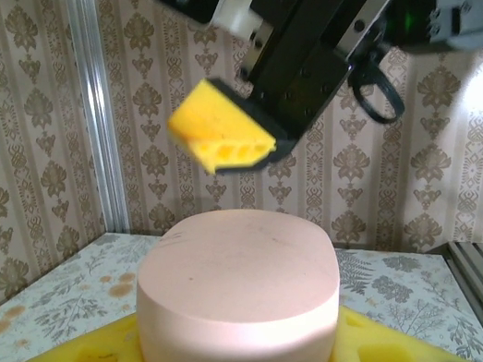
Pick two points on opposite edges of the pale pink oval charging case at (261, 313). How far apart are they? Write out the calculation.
True size ≈ 3.4 cm
Edges: (138, 313), (337, 313)
Size in pixels = 337 - 138 = 199 px
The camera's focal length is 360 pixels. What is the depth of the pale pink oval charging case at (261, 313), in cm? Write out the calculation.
Depth = focal length * true size / size in pixels = 360 * 3.4 / 199 = 6.2 cm
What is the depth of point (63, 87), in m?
0.72
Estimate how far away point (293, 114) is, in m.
0.21
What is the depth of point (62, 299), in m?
0.58
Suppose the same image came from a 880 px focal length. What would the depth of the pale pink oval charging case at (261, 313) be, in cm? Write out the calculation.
Depth = focal length * true size / size in pixels = 880 * 3.4 / 199 = 15.0 cm
